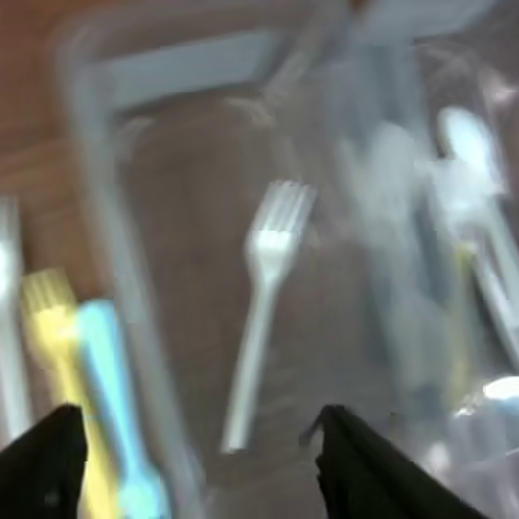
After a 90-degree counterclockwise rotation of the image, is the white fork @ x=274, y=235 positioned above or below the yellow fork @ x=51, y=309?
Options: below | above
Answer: above
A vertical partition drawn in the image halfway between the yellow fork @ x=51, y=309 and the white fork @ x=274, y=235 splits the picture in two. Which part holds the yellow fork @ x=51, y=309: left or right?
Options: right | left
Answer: left
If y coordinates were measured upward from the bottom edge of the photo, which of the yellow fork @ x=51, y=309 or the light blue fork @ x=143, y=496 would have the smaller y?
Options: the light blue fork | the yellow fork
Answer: the light blue fork
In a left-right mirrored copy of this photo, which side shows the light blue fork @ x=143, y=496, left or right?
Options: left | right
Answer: right
